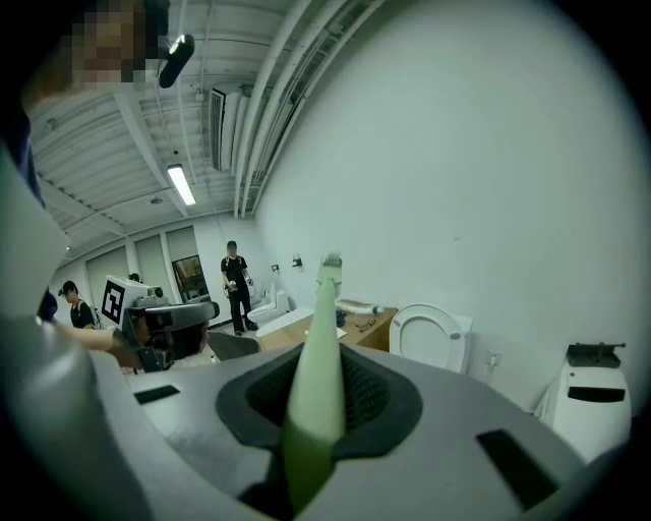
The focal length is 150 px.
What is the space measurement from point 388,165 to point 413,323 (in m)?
0.815

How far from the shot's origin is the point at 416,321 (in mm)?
596

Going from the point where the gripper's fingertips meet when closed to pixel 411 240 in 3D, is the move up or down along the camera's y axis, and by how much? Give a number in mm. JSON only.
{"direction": "up", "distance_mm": 186}

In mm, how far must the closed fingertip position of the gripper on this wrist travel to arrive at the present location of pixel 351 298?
1231

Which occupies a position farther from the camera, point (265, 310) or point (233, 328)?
point (233, 328)

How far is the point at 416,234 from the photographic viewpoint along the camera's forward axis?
0.718 meters

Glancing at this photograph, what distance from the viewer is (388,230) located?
85.4cm

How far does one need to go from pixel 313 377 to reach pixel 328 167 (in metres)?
1.326

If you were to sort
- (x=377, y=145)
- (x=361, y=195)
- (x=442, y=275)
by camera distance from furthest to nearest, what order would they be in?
1. (x=361, y=195)
2. (x=377, y=145)
3. (x=442, y=275)

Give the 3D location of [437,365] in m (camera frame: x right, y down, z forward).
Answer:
(0.481, 0.431, 0.506)

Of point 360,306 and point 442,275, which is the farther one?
point 360,306

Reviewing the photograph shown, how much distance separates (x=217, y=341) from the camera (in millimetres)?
838

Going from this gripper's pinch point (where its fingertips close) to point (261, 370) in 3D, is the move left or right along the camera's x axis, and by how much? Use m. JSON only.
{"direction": "left", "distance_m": 0.024}

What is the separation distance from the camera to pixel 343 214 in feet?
3.662

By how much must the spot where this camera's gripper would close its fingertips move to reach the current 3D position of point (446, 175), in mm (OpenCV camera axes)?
(533, -449, 409)

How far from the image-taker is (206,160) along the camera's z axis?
1.616 meters

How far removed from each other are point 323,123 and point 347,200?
704mm

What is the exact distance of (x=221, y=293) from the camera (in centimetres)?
309.9

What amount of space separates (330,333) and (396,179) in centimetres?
87.8

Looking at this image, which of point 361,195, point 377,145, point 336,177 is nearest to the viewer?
point 377,145

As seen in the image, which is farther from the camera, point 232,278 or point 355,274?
point 232,278

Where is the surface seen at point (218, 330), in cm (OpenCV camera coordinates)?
(-244.5, 146.1, 292.0)

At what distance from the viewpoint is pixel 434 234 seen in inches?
25.19

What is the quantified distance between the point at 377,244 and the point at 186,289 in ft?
13.427

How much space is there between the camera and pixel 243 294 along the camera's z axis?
259.0 centimetres

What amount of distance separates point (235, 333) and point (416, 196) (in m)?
3.264

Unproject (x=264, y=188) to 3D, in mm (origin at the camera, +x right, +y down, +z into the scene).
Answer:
(-1054, -1329, 2390)
